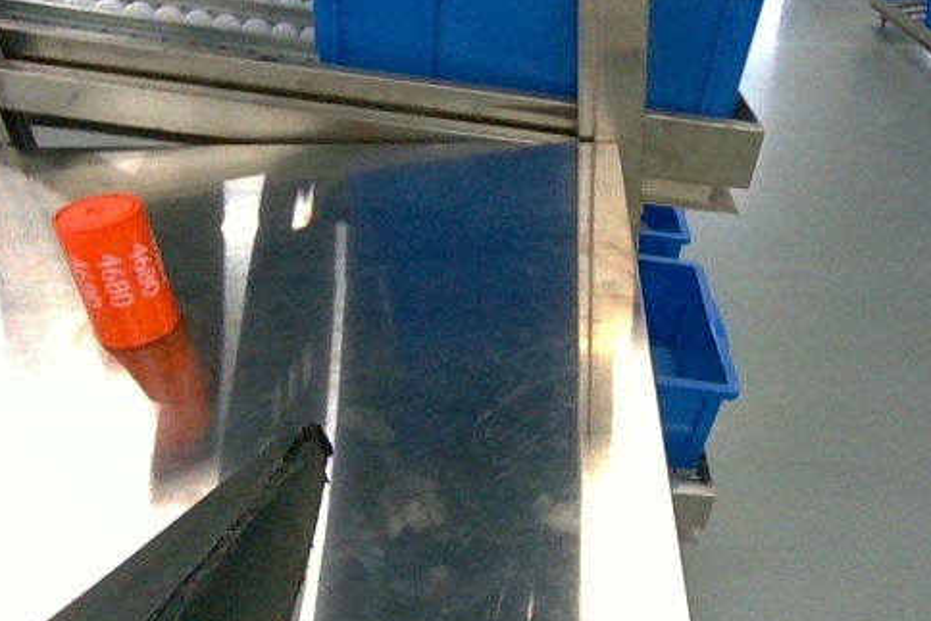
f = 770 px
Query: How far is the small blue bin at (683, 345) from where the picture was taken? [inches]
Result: 51.7 in
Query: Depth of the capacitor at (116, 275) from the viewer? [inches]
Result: 17.4 in
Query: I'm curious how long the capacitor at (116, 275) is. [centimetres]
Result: 9.3 cm
